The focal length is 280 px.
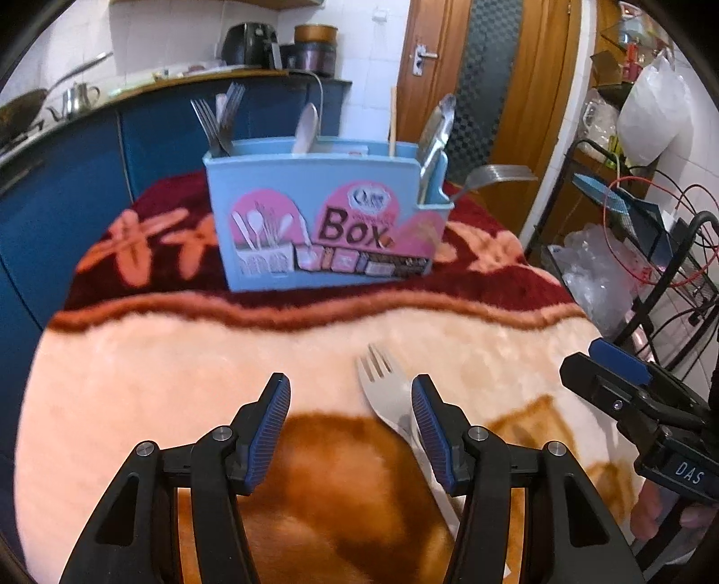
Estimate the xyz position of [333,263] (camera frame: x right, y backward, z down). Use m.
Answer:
(-0.015, -0.213, -0.034)

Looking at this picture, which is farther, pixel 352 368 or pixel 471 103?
pixel 471 103

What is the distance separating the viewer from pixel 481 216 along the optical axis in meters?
0.376

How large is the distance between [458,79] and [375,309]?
1.393 meters

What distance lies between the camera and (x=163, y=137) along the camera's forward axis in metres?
0.486

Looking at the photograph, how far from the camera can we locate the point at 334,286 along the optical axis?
0.226 meters

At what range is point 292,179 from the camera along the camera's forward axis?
0.519 ft

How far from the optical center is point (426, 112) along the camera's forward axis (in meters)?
1.088

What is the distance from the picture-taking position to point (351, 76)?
1128 millimetres

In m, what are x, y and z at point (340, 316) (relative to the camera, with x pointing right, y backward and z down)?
(-0.009, -0.202, 0.007)

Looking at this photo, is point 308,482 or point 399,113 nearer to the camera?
point 308,482

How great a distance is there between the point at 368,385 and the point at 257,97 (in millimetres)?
1002

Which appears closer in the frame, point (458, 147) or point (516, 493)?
point (516, 493)

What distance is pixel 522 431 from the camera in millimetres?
148

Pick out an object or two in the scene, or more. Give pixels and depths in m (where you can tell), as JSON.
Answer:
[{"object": "chopstick", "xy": [393, 121]}, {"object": "light blue utensil box", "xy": [324, 220], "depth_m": 0.184}, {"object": "pale spoon", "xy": [305, 128], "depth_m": 0.176}, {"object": "pale fork", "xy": [384, 391], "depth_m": 0.159}, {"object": "blanket-covered table", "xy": [157, 373], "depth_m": 0.146}, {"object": "black wire rack", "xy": [664, 251]}]

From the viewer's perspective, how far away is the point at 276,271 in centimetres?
20.8

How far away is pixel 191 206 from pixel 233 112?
0.617 ft

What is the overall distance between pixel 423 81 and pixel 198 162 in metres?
1.080
